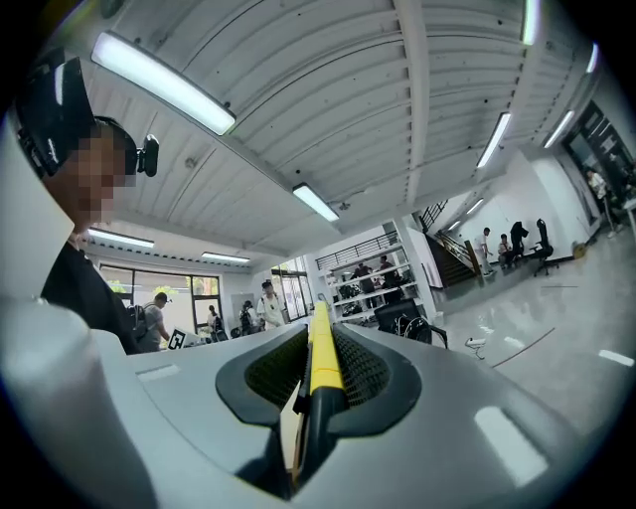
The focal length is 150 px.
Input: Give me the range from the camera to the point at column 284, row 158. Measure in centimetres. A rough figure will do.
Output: 166 centimetres
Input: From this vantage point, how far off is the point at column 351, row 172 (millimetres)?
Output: 2176 millimetres
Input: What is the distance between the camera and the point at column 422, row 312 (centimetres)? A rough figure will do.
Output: 306 centimetres
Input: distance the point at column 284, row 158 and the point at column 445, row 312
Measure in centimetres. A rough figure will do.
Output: 452 centimetres
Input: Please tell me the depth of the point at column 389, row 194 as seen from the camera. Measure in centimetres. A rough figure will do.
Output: 302 centimetres
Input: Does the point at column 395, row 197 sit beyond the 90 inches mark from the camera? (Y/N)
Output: Y
